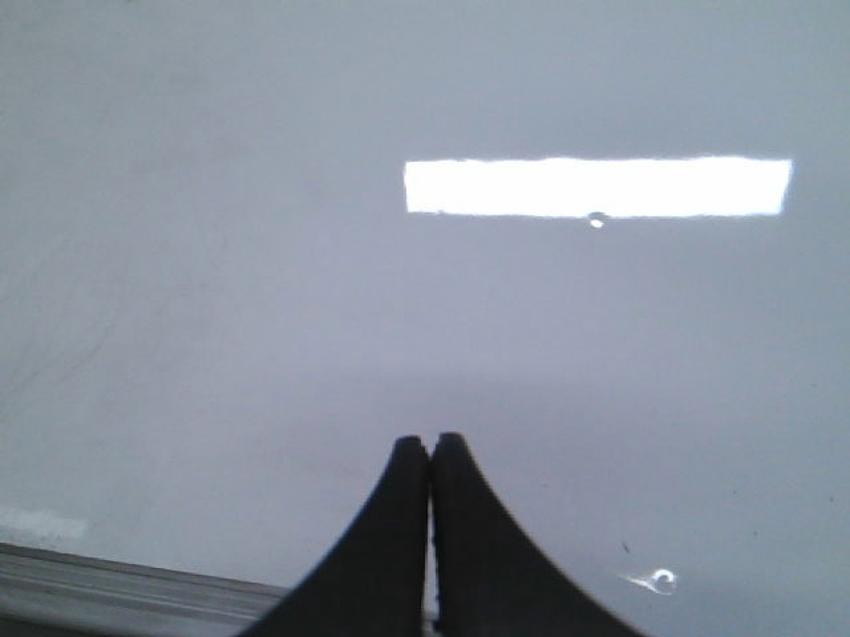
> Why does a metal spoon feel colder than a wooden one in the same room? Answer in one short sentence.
Metal conducts heat away from your hand faster than wood does.
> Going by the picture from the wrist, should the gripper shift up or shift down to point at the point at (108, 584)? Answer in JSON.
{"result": "down"}
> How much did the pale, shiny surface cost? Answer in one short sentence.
I can't tell from the photo how much it cost.
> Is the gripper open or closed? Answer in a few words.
It looks closed.
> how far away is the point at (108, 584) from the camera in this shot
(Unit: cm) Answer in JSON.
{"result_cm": 19.6}
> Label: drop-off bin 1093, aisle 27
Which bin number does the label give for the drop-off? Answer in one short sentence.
The label gives bin number 1093.
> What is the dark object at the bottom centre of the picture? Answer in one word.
Gripper
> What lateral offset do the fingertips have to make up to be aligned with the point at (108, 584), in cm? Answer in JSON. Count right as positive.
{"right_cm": -9.6}
